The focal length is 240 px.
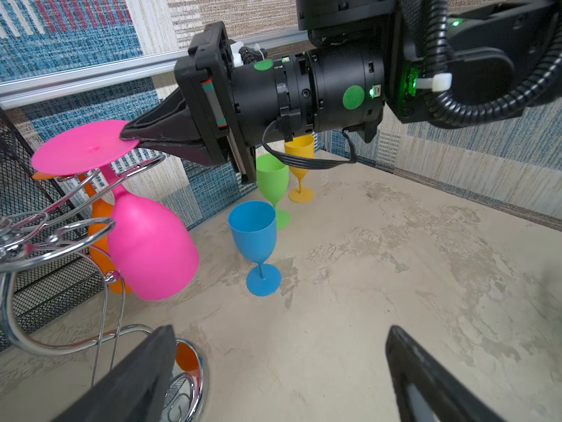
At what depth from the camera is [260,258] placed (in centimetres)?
43.0

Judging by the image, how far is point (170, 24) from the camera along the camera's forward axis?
46.4 centimetres

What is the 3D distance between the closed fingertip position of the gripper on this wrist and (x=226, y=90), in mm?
134

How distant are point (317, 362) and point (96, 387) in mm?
388

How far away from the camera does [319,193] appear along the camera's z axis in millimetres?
721

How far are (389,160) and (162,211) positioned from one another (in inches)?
30.59

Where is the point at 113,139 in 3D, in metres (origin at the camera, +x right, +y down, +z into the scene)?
(-0.137, -0.055, 0.190)

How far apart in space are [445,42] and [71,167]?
24.6cm

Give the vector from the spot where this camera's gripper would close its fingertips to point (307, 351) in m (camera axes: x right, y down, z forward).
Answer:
(0.046, 0.170, 0.305)

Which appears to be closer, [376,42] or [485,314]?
[376,42]

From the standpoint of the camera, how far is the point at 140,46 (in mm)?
445

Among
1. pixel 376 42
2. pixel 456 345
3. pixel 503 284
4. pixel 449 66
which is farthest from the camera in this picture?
pixel 503 284

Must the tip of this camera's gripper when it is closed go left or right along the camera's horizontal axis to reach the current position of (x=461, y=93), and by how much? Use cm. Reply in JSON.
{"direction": "right", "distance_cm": 10.4}

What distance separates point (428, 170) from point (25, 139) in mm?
938

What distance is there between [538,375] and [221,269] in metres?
0.552

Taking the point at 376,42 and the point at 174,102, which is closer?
the point at 376,42

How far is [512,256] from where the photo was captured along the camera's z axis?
0.502m

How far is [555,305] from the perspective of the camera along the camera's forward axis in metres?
0.422

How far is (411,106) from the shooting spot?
0.478 ft

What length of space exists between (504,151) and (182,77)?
0.760 metres

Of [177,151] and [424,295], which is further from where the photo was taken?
[424,295]

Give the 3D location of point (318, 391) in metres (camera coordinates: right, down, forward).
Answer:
(0.055, 0.252, 0.360)

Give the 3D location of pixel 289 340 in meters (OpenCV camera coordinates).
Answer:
(0.014, 0.210, 0.417)

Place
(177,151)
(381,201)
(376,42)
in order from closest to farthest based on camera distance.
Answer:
(376,42) < (177,151) < (381,201)

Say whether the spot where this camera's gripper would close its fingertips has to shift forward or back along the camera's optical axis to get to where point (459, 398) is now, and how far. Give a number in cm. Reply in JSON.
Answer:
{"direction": "back", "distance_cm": 3.1}

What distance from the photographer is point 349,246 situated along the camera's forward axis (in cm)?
55.9

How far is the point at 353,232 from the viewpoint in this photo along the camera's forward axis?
0.590m
